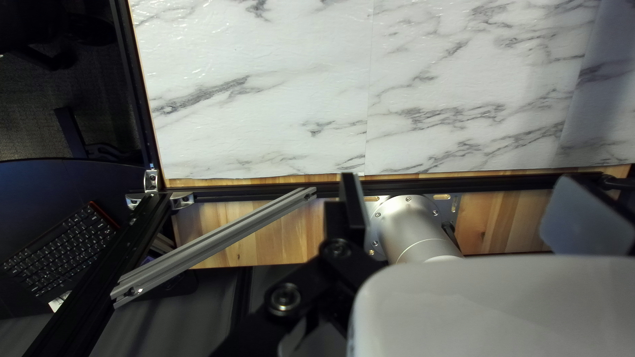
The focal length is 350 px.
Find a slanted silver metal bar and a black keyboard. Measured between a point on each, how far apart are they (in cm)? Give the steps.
Slanted silver metal bar: pixel (173, 263), depth ≈ 38.2 cm
Black keyboard: pixel (49, 264), depth ≈ 78.3 cm
Offset across the image ≈ 44.5 cm
Depth offset = 78.3 - 38.2 = 40.1 cm
Total distance = √(offset across the image² + depth offset²) = √(44.5² + 40.1²) = 59.9 cm
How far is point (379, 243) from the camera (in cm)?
59.1
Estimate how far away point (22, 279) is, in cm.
79.8
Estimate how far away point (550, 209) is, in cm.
14.4
